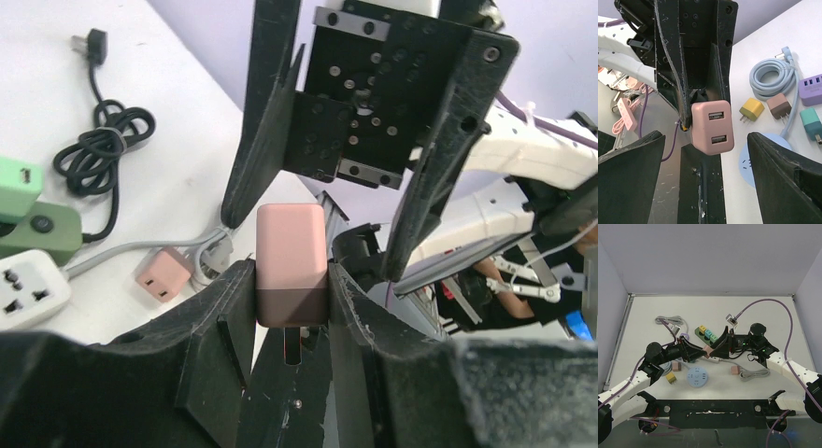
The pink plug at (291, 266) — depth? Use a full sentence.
From the viewpoint of this photo, the pink plug at (291, 266) is 5.2 inches away.
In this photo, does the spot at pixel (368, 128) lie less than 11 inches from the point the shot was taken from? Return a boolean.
true
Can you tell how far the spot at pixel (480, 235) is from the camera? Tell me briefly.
The spot at pixel (480, 235) sits 18.3 inches from the camera.
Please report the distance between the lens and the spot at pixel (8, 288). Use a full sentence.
From where the picture was taken, the spot at pixel (8, 288) is about 10.0 inches away.
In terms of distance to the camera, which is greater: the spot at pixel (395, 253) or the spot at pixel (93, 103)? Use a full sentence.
Of the spot at pixel (395, 253) and the spot at pixel (93, 103), the more distant from the viewpoint is the spot at pixel (93, 103).
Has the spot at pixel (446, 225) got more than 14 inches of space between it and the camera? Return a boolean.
true
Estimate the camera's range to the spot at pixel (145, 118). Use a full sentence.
The spot at pixel (145, 118) is at a depth of 18.3 inches.
